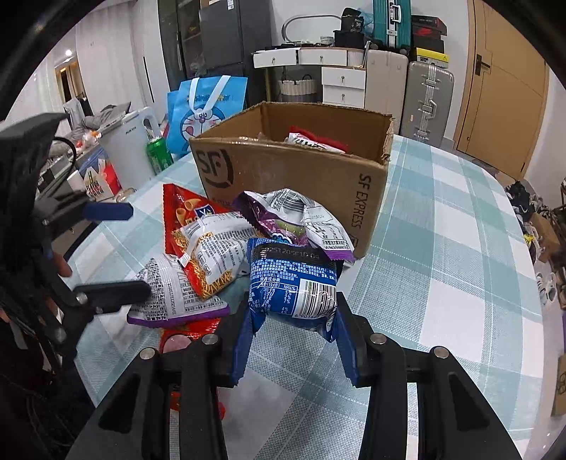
blue snack packet visible? Write 1 for yes and 0 for no.
Answer:
1
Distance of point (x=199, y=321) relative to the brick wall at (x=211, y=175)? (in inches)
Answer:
No brick wall visible.
How far from point (x=242, y=89) is the desk at (x=442, y=255)? (in inches)
Answer:
26.5
